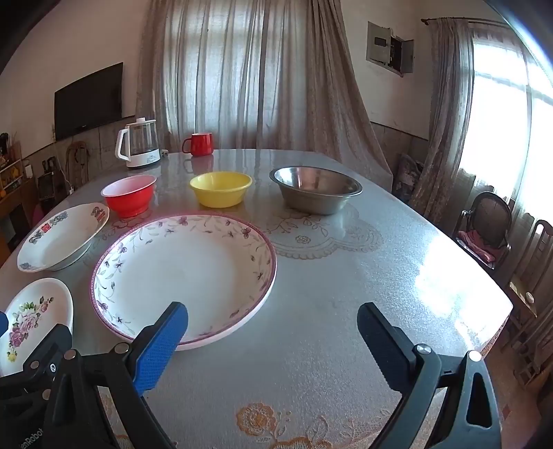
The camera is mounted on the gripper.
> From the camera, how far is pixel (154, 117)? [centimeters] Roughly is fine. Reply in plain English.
The depth of pixel (154, 117) is 147 centimeters.
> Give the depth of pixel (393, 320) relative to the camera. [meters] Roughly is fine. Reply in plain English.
Relative to the camera, pixel (393, 320) sits at a depth of 0.18 meters.
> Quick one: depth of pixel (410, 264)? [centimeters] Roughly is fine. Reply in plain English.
Looking through the camera, pixel (410, 264) is about 27 centimeters away.
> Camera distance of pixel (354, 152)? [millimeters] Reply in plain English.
Pixel (354, 152) has a depth from the camera of 1710 millimeters.
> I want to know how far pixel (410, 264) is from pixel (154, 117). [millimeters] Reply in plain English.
The segment joining pixel (410, 264) and pixel (154, 117) has a length of 2098 millimeters.
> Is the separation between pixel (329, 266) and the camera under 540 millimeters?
yes
